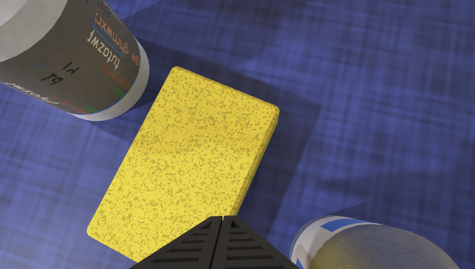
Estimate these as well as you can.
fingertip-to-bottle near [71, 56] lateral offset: 69 millimetres left
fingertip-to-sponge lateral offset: 22 millimetres left
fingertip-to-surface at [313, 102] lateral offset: 53 millimetres right
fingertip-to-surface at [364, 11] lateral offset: 89 millimetres right
